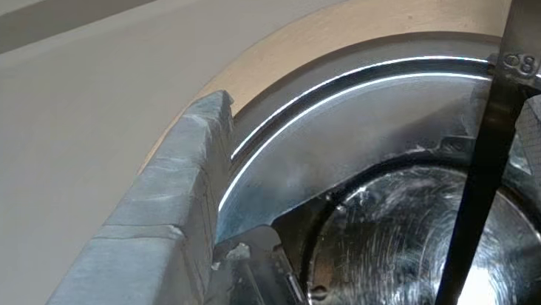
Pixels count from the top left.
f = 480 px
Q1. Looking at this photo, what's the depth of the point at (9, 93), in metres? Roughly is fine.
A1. The depth is 0.29 metres.

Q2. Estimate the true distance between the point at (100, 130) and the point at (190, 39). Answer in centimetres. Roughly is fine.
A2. 7 centimetres or so.

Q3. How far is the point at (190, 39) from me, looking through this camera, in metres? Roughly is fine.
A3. I'd say 0.26 metres.

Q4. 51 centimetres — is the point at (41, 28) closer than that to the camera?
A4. Yes

